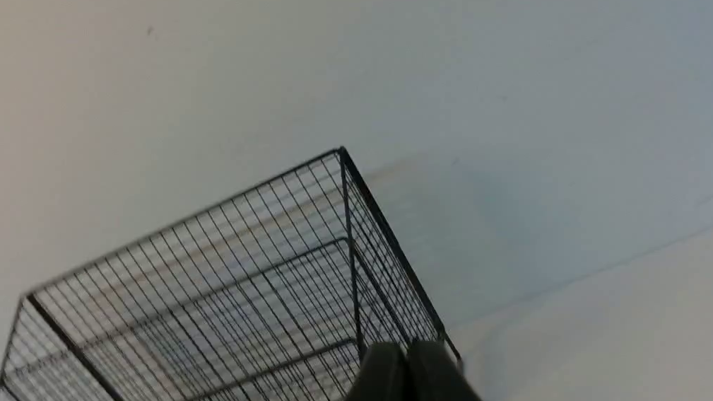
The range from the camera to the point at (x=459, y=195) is 59.7 cm.
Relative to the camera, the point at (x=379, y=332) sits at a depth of 49.7 cm.
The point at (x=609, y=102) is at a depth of 54.1 cm.
